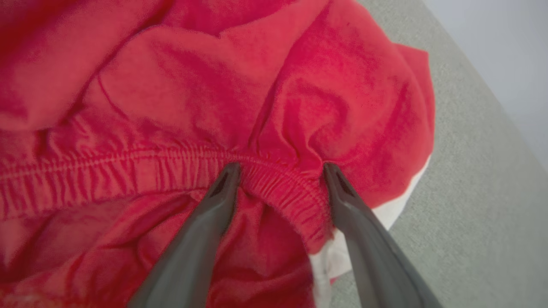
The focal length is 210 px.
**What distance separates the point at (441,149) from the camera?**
Approximately 136 mm.

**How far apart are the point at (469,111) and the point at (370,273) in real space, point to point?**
Approximately 171 mm.

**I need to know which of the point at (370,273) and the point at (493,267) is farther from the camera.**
The point at (493,267).

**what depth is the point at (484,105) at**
Approximately 168 mm.

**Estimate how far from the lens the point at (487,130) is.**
Approximately 161 mm.

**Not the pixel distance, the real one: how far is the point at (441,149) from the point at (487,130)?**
Approximately 70 mm.

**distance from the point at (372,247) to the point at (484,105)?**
Approximately 194 mm.

